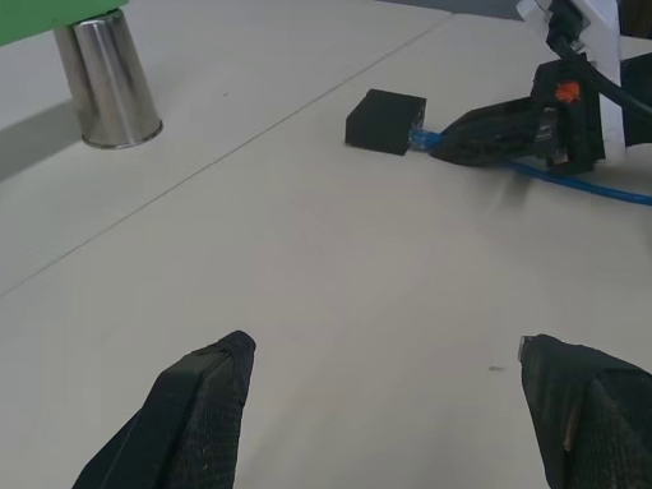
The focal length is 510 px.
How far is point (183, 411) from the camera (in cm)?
7.0
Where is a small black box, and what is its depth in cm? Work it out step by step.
Location: (384, 118)
Edge pixels: (348, 115), (416, 127)
Apparent size = √((416 - 348)² + (127 - 115)²) = 69 px
True size ≈ 5.1 cm
Distance from the camera = focal length · true size / apparent size = 510 · 5.1 / 69 = 37.7 cm
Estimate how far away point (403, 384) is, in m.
0.20
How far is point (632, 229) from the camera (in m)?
0.28
